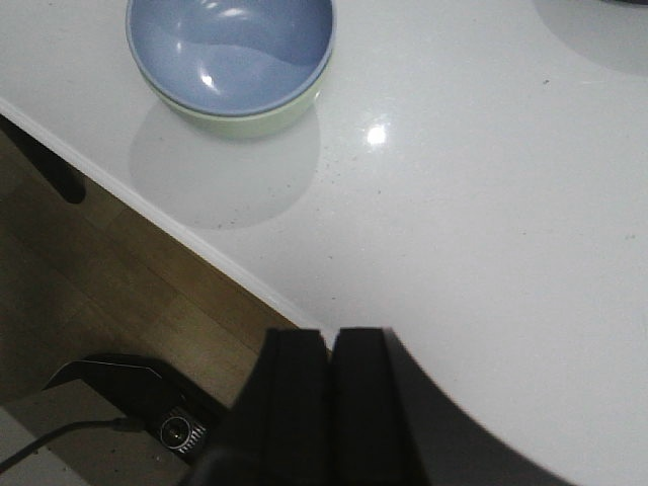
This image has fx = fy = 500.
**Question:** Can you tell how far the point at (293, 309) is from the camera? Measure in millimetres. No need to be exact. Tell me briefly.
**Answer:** 332mm or so.

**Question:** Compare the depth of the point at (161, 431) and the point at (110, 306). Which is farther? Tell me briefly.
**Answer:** The point at (110, 306), by depth.

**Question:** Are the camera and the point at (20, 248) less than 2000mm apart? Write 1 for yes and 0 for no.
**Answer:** 1

